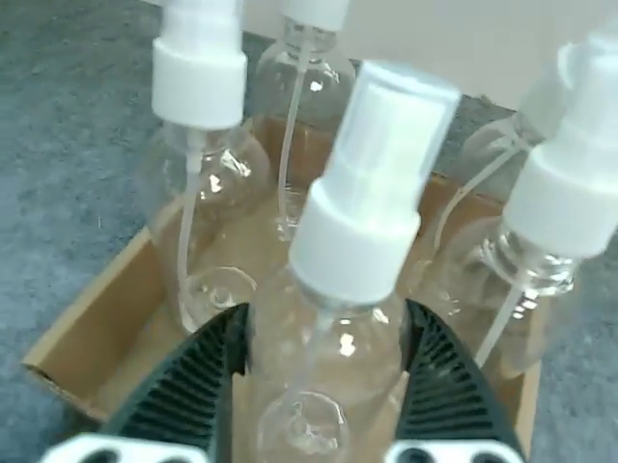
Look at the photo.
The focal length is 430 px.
the surface at (x=384, y=55) vs the surface at (x=97, y=213), which is further away
Reply in plain English.

Of the surface at (x=384, y=55) and the surface at (x=97, y=213), the one farther from the camera is the surface at (x=384, y=55).

Give me the range from the camera to the surface at (x=564, y=365). Roughly is fine. Reply in plain English.

From the lens, the surface at (x=564, y=365) is about 20 centimeters away.

Which lies at a shorter distance from the camera: the surface at (x=34, y=81) or the surface at (x=196, y=99)? Reply in plain English.

In this photo, of the surface at (x=34, y=81) and the surface at (x=196, y=99), the one closer to the camera is the surface at (x=196, y=99).

Tell me how far into the scene the surface at (x=558, y=217) sits, measured from the camera. Roughly is fine. Reply in plain English.

Relative to the camera, the surface at (x=558, y=217) sits at a depth of 9 centimeters.

Is the separation between the surface at (x=344, y=76) and the camera under 41 centimeters? Reply YES or NO.

YES

